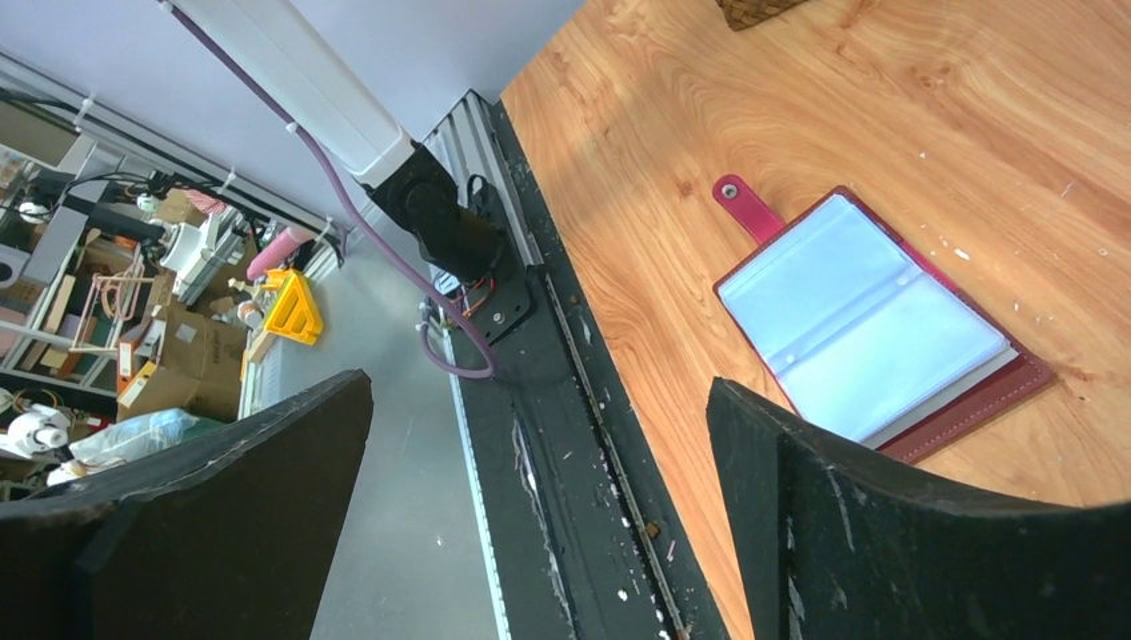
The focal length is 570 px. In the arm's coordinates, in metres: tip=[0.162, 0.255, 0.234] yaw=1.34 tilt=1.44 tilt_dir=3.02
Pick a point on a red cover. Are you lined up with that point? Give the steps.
Red cover: pixel (1023, 376)
Spot straight below the gripper: (821, 515)
Gap right in the image ~ 0.104 m
Gap up in the image ~ 0.047 m
Image right, in the arm's axes = (cos(yaw), sin(yaw)) = (cos(1.34), sin(1.34)) = (0.229, 0.973)
Image up, in the arm's axes = (-sin(yaw), cos(yaw)) = (-0.973, 0.229)
Move = gap right * image right + gap up * image up = 0.104 * (0.229, 0.973) + 0.047 * (-0.973, 0.229) = (-0.022, 0.112) m
Target = tip + move = (0.162, 0.255) + (-0.022, 0.112) = (0.140, 0.367) m
Distance to move = sqrt((-0.022)**2 + 0.112**2) = 0.114 m
Lined up (within 0.02 m)? 0.114 >= 0.02, so no
